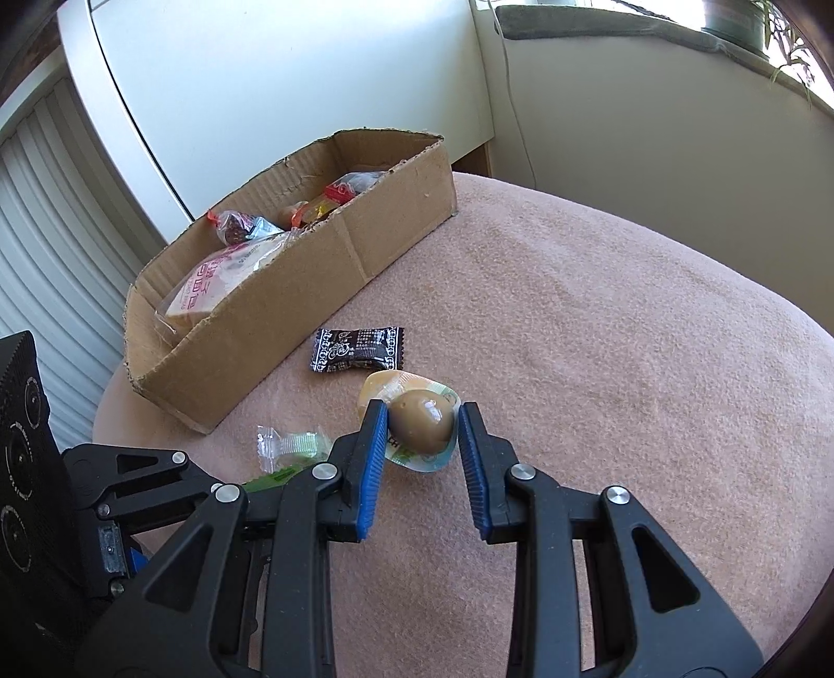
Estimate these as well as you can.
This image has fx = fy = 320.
### Is the breadth of the black candy packet at (378, 347) smaller than 9 mm? Return a boolean.
false

### From where this photo was taken, how far away is the cardboard box at (198, 379) (millimeters)?
141 mm or so.

